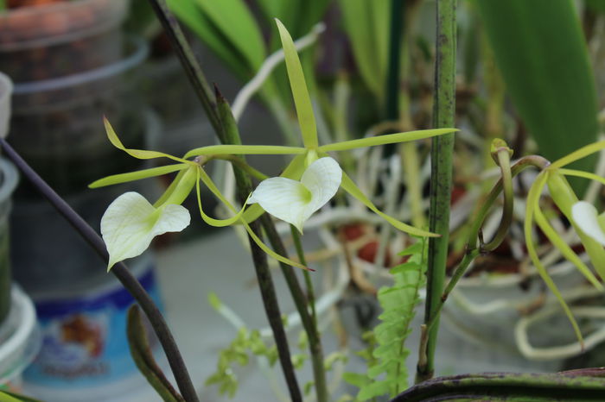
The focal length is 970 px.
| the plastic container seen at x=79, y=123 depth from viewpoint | 776 mm. |
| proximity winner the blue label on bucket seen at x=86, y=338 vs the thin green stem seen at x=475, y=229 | The thin green stem. |
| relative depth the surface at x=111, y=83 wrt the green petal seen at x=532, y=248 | 392 mm. |
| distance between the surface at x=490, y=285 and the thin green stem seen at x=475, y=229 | 351 mm. |
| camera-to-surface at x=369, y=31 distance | 853 mm. |
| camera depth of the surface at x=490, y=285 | 733 mm. |
